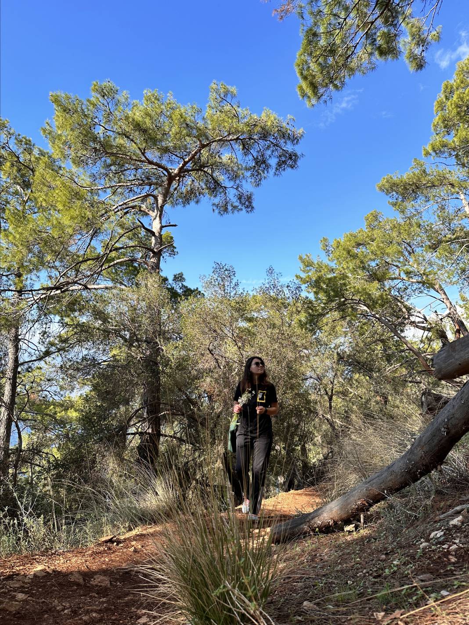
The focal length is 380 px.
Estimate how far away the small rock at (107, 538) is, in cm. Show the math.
Edge pixels: (98, 539), (118, 539)
Physical size: about 18.8 cm
Size in pixels = 118 - 98 = 20 px
Distance = focal length * physical size / size in pixels = 380 * 18.8 / 20 = 357.2 cm
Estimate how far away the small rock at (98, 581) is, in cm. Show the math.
Edge pixels: (90, 582), (110, 585)
Physical size: about 13.4 cm
Size in pixels = sqrt((110 - 90)^2 + (585 - 582)^2) = 20 px
Distance = focal length * physical size / size in pixels = 380 * 13.4 / 20 = 254.6 cm
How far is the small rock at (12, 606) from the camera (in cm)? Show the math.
Edge pixels: (0, 605), (20, 608)
Physical size: about 10.4 cm
Size in pixels = sqrt((20 - 0)^2 + (608 - 605)^2) = 20 px
Distance = focal length * physical size / size in pixels = 380 * 10.4 / 20 = 197.6 cm
